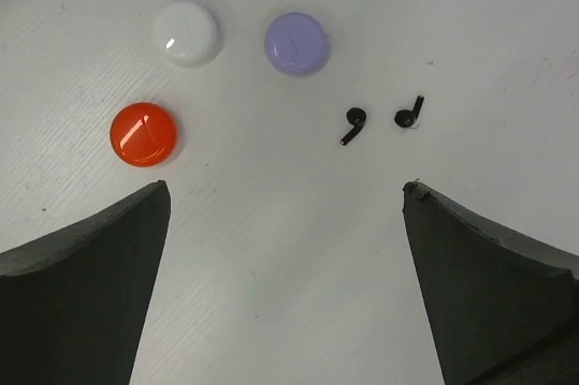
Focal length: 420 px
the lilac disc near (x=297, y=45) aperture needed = 4.9 centimeters
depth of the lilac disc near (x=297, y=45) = 32.3 centimeters
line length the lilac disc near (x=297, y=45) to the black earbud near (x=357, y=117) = 7.5 centimeters
